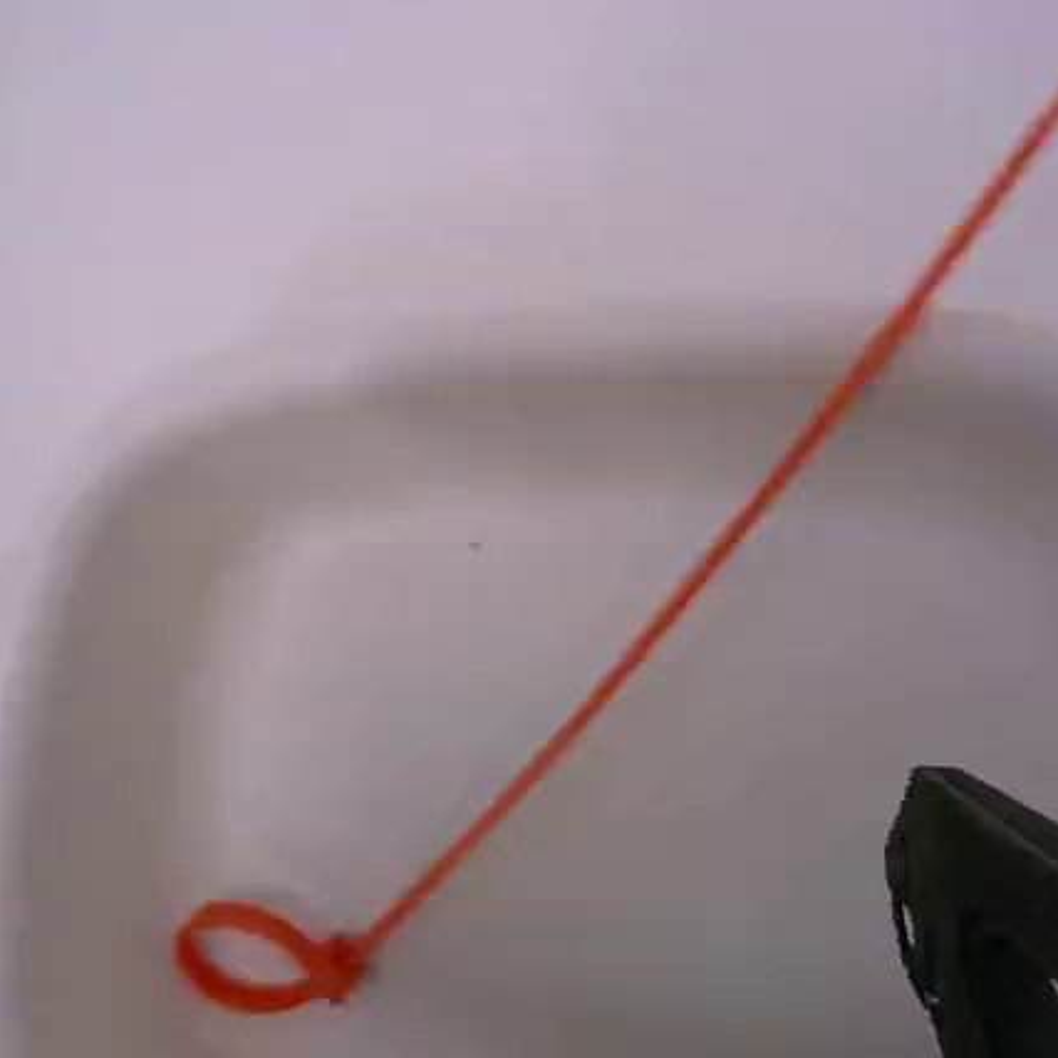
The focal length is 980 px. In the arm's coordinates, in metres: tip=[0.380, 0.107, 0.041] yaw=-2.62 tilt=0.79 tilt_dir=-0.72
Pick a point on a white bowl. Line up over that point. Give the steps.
White bowl: at (135, 514)
Going straight down, the gripper lands at: (578, 799)
Offset right in the picture ~ -0.072 m
Offset up in the picture ~ 0.049 m
Picture right, in the arm's axes = (cos(yaw), sin(yaw)) = (cos(-2.62), sin(-2.62)) = (-0.867, -0.498)
Picture up, in the arm's axes = (-sin(yaw), cos(yaw)) = (0.498, -0.867)
Move = offset right * picture right + offset up * picture up = -0.072 * (-0.867, -0.498) + 0.049 * (0.498, -0.867) = (0.087, -0.007) m
Goal = tip + move = (0.380, 0.107) + (0.087, -0.007) = (0.467, 0.100) m
Length of the move = sqrt(0.087**2 + (-0.007)**2) = 0.087 m
Lined up to begin with (within 0.02 m)? 0.087 >= 0.02, so no
